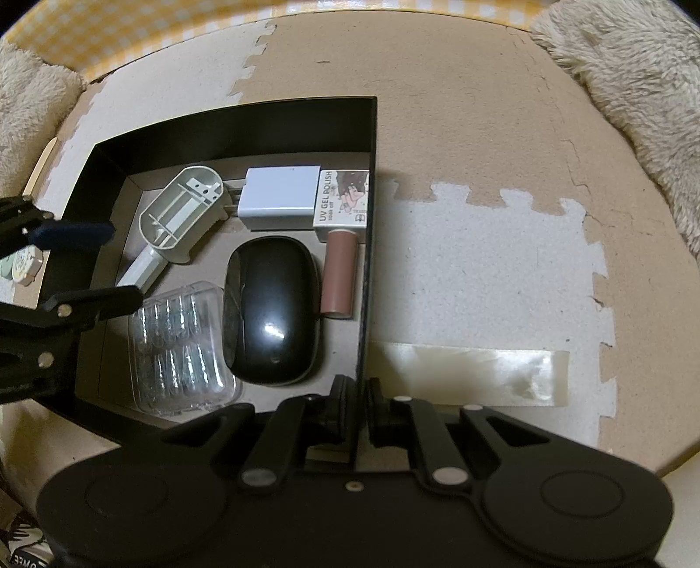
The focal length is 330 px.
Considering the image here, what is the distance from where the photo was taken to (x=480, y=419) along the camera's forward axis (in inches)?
3.05

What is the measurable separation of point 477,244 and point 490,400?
9.1 cm

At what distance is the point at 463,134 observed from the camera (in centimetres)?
20.7

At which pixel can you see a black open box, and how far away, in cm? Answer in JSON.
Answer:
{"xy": [245, 127], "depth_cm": 15.8}

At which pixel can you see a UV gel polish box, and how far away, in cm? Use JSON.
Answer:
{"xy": [344, 201], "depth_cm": 17.0}

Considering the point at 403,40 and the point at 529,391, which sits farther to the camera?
the point at 403,40

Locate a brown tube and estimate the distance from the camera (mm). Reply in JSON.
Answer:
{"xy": [338, 273], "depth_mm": 164}

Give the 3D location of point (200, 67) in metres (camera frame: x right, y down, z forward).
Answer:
(-0.176, -0.262, 0.260)

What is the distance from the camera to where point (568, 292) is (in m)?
0.173

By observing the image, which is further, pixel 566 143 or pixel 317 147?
pixel 566 143

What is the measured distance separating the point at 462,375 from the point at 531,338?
0.048 meters

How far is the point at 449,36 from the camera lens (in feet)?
0.805

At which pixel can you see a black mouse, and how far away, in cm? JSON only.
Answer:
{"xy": [271, 310], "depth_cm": 14.9}

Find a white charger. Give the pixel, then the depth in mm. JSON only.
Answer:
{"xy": [280, 199], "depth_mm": 171}

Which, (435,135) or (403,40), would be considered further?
(403,40)

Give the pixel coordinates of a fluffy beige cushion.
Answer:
[635,88]

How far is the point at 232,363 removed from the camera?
0.148 metres

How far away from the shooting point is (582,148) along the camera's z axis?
7.89 inches

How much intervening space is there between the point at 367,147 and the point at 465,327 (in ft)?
0.379

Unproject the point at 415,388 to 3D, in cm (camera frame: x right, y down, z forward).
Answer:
(3.0, 4.5, 16.4)

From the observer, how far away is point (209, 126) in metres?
0.154

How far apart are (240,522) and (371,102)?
0.532ft

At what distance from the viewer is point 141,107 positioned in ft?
0.832
